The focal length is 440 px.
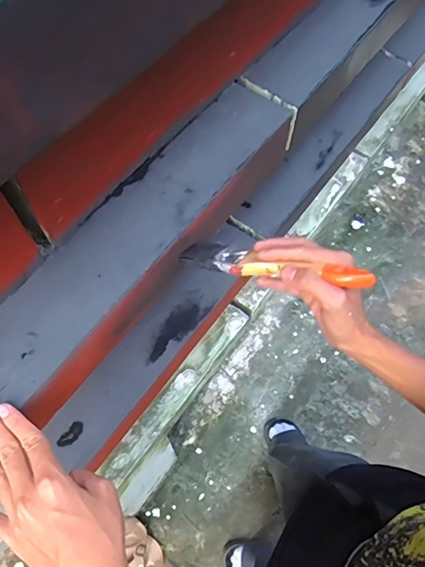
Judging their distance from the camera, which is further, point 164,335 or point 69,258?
point 164,335

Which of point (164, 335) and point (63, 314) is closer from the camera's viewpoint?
point (63, 314)

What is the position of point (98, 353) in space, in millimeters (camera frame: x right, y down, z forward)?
(-124, 78, 476)

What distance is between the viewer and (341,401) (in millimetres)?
1524

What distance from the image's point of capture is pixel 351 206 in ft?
6.25

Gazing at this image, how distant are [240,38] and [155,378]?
482mm

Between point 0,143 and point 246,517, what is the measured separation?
1.38 m

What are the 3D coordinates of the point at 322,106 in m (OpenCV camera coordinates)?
(0.228, -0.359, 0.943)

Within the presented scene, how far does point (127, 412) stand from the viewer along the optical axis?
0.67 metres

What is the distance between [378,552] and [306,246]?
28.7 cm

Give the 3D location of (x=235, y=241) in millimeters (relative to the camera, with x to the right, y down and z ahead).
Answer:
(43, -73, 813)

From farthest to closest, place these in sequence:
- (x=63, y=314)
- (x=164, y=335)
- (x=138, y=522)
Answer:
(x=138, y=522) → (x=164, y=335) → (x=63, y=314)

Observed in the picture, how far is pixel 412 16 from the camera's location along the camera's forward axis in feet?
3.58

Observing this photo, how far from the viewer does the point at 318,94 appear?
36.75 inches

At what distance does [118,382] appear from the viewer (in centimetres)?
68.5

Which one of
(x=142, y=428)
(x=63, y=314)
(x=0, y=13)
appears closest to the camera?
(x=0, y=13)

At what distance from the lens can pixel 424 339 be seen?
5.525ft

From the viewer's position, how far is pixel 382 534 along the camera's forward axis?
34.4 centimetres

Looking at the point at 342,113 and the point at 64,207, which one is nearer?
the point at 64,207

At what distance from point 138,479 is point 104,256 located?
2.714 ft

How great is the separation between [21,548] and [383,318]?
1.58 metres

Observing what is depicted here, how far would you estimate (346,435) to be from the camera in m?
1.47

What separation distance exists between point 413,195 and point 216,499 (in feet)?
5.13
